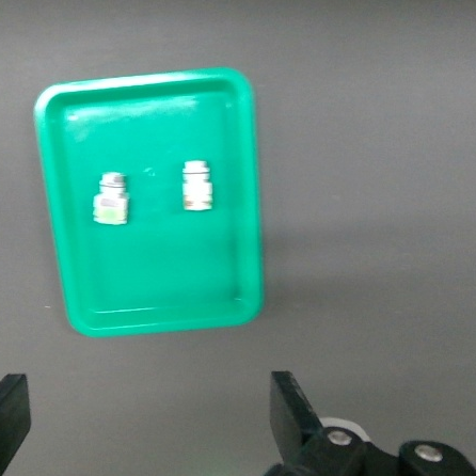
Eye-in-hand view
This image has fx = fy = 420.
the green tray located at (172, 270) measured width	26.4 centimeters
estimated depth of the green tray located at (172, 270)	57.4 centimeters
